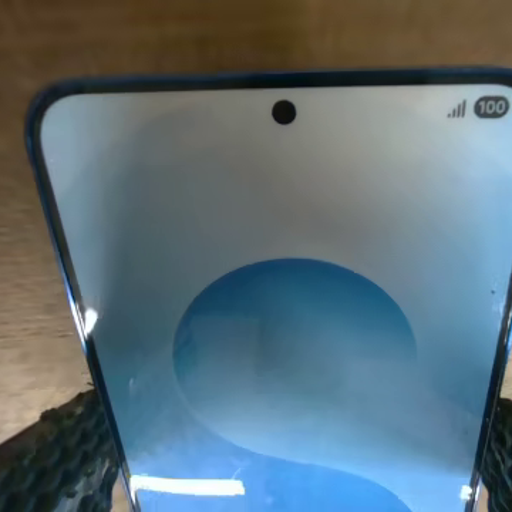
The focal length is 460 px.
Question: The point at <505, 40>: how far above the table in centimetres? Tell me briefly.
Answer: Measured up from the table, the point at <505, 40> is at 0.0 centimetres.

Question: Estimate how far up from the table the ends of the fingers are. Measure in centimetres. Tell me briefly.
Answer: The tool tip's height over the table is 4.6 centimetres.

